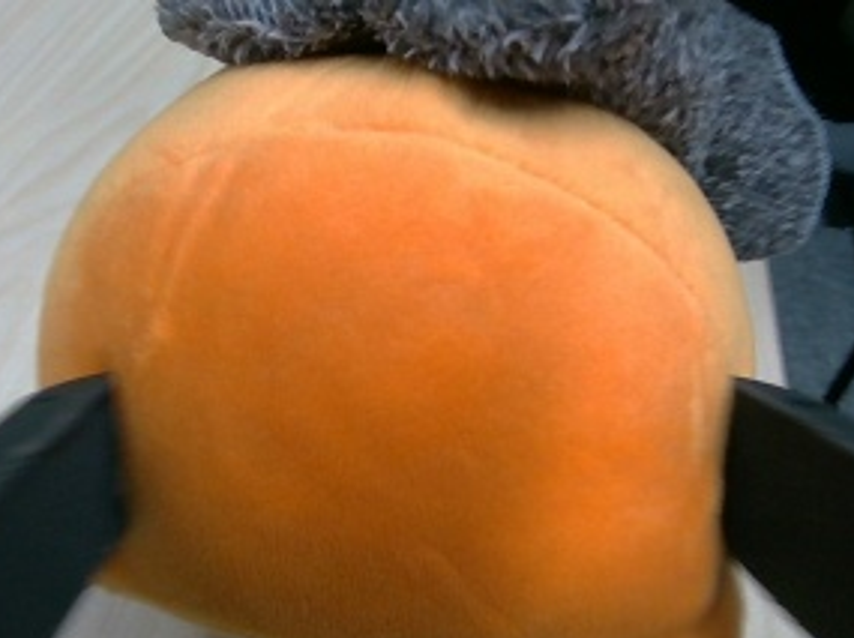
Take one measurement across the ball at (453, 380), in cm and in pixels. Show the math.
Real size ≈ 9.1 cm
Endpoints: (47, 302), (724, 432)
Size in pixels = √((724 - 47)² + (432 - 302)²) = 689 px
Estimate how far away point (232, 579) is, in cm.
8.5
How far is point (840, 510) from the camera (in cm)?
6.9
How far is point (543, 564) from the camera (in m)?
0.08
